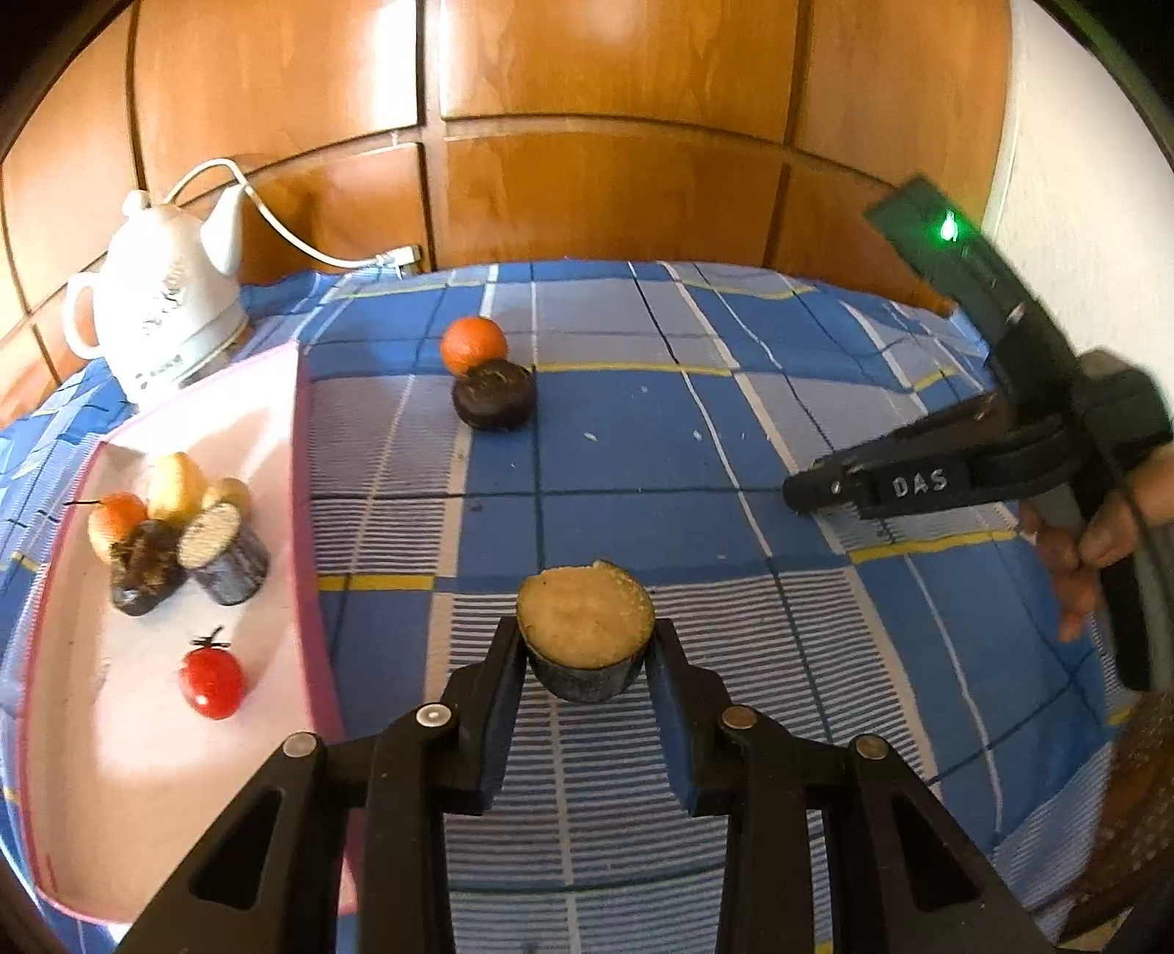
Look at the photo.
[request] Which direction, left or right, would the tomato @ (221, 671) need to go to end up on the other side of the dark round fruit @ (495, 395) as seen by the camera?
[reply] right
[request] If a scanner moves across this frame right to left, which of the tomato @ (221, 671) or the dark round fruit @ (495, 395) gets scanned earlier?
[reply] the dark round fruit
